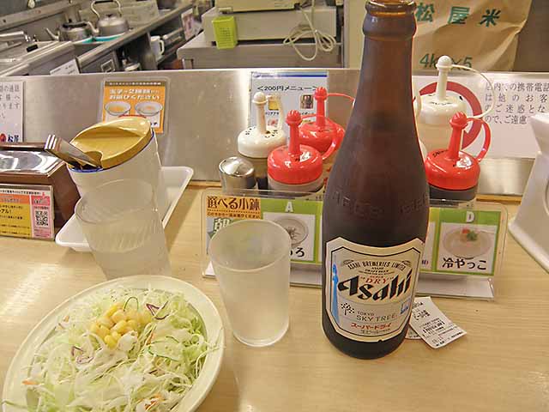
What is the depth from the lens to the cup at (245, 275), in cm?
34.0
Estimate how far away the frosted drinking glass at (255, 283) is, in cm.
34.0
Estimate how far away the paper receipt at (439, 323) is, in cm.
35.3
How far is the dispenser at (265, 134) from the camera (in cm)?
46.6
